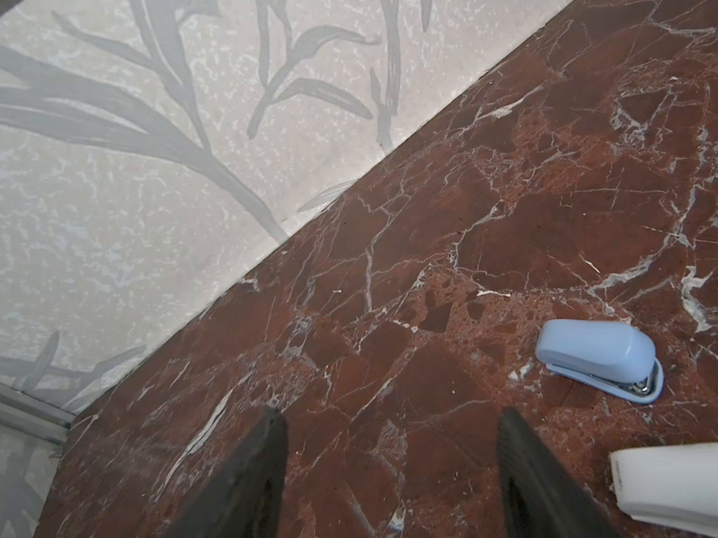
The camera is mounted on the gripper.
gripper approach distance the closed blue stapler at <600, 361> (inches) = 3
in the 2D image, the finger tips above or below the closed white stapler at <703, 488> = above
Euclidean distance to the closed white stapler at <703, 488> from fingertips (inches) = 6
